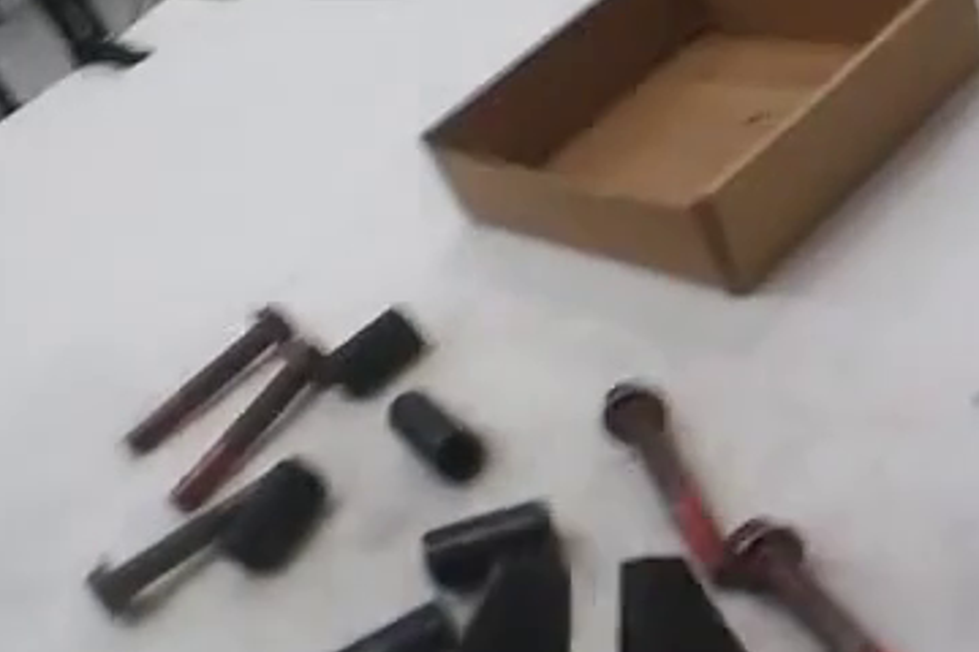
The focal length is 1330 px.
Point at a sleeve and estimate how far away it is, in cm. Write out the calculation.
Pixel: (488, 539)
Edge pixels: (425, 569), (552, 527)
Size in pixels = sqrt((552 - 425)^2 + (569 - 527)^2) = 134 px
Actual size ≈ 3.5 cm
Distance = focal length * actual size / size in pixels = 1330 * 3.5 / 134 = 34.7 cm
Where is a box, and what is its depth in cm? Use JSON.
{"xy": [594, 207], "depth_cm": 43.6}
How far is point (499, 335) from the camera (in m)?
0.45
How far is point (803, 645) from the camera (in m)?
0.30
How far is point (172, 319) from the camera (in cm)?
53.7
